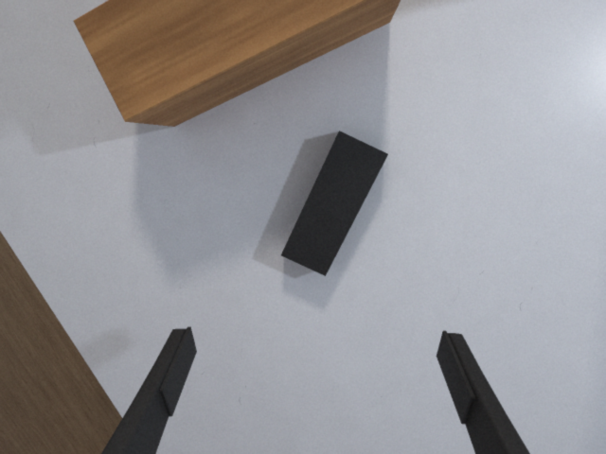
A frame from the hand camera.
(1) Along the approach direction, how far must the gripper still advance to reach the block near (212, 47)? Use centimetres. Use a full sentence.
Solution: Moving straight along its axis, the tool tip reaches the level of the block near (212, 47) after 11.9 cm.
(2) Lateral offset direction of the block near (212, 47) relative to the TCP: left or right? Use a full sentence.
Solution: Aligning the TCP with the block near (212, 47) requires a shift to the left.
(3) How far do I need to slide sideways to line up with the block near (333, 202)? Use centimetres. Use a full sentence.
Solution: The lateral move that lines the hand up with the block near (333, 202) is 1.4 cm right.
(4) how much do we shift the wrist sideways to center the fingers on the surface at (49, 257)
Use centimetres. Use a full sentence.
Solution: The sideways correction needed to align the end effector with the surface at (49, 257) is 25.2 cm left.
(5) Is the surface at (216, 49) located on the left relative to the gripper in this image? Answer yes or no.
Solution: Yes
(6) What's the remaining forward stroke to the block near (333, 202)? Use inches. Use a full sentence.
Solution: Projected onto the approach axis, the distance from the fingertips to the block near (333, 202) comes to 5.4 in.
